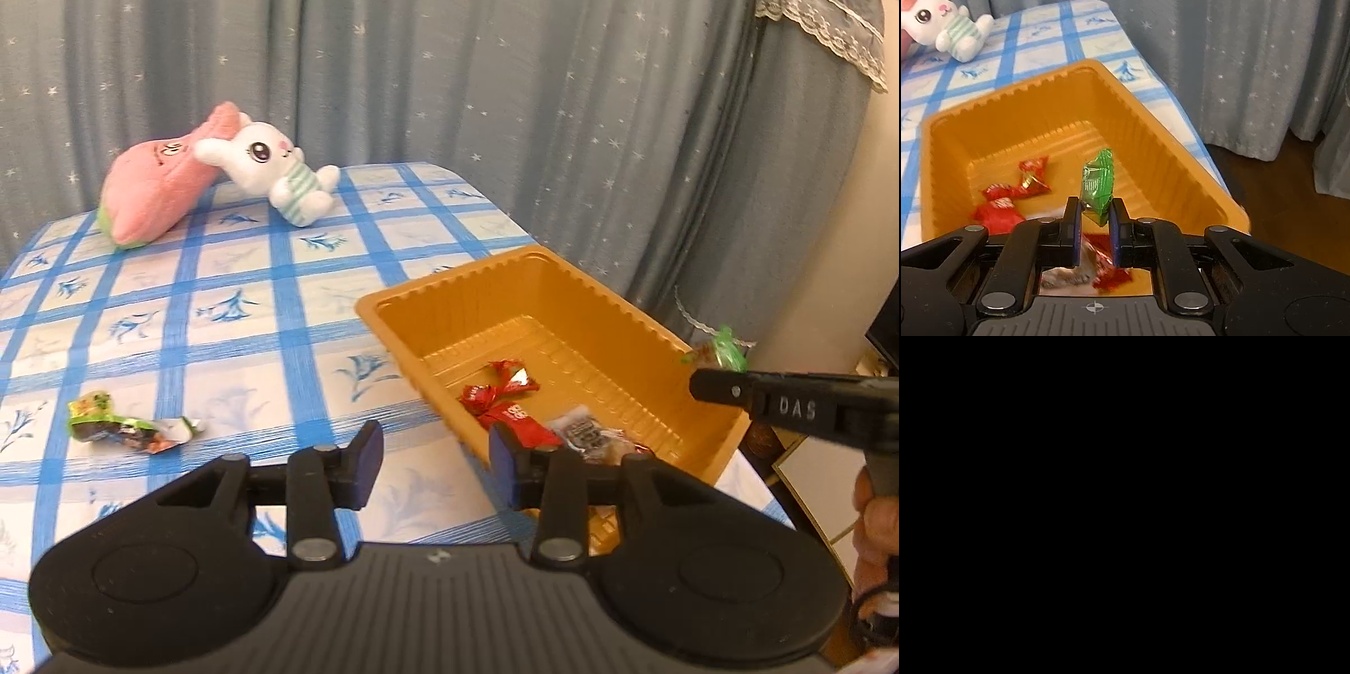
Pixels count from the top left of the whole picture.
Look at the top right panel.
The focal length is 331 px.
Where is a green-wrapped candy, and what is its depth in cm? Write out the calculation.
Pixel: (1098, 183)
Endpoints: (1081, 184), (1113, 188)
Span in pixels = √((1113 - 1081)² + (188 - 184)²) = 32 px
Real span ≈ 1.4 cm
Depth = focal length · real span / span in pixels = 331 · 1.4 / 32 = 14.5 cm
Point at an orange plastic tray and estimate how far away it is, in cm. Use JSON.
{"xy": [1051, 96], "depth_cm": 37.7}
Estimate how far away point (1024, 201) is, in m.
0.32
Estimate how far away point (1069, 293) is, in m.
0.21
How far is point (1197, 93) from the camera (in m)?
1.13
